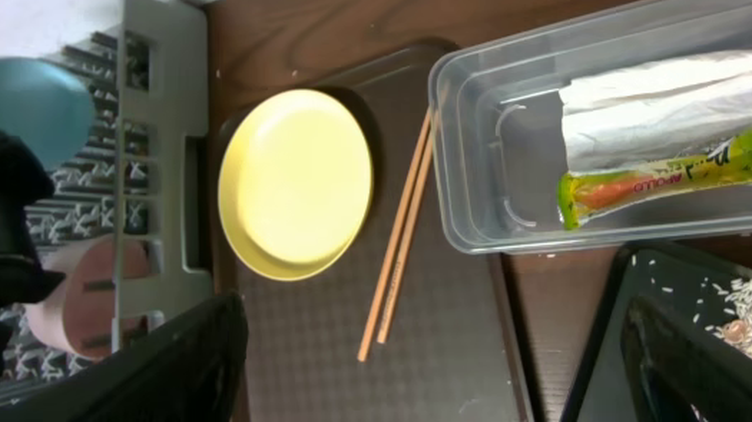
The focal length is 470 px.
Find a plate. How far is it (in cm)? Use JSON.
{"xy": [297, 162], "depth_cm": 47.3}
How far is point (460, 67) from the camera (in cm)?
32.1
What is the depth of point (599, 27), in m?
0.303
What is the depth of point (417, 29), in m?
0.443
